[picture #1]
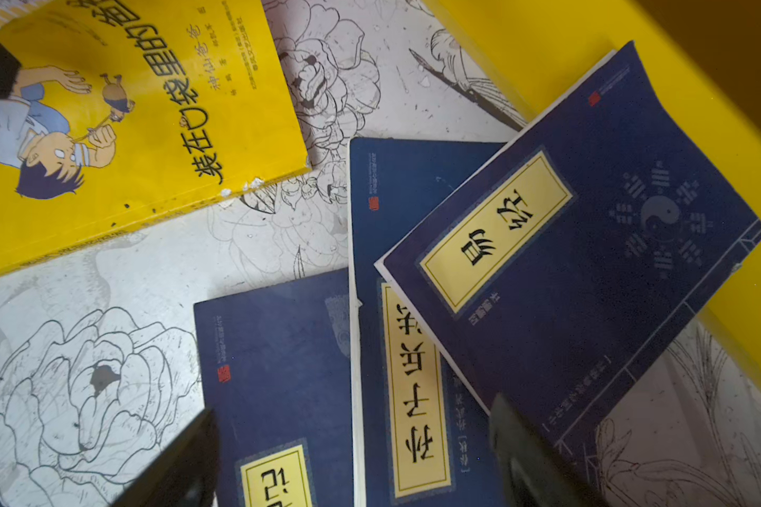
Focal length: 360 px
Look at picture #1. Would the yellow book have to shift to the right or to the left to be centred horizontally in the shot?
Right
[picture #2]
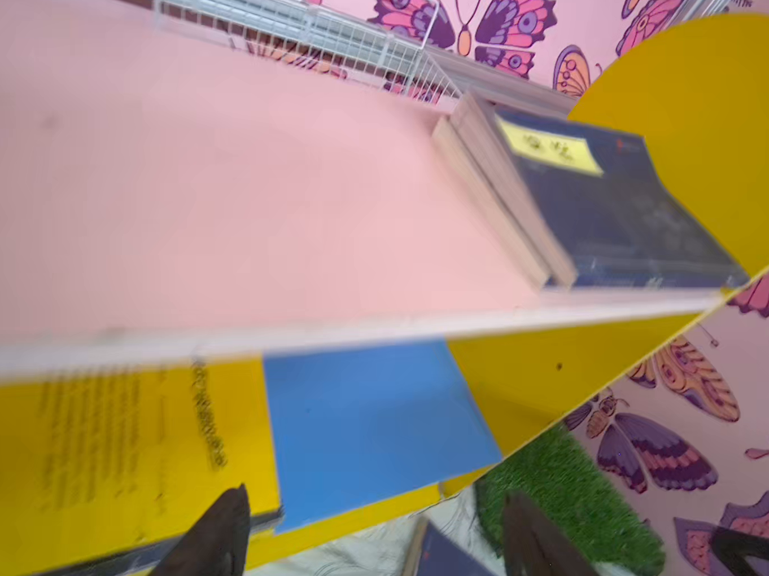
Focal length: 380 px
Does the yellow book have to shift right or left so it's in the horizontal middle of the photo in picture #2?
Right
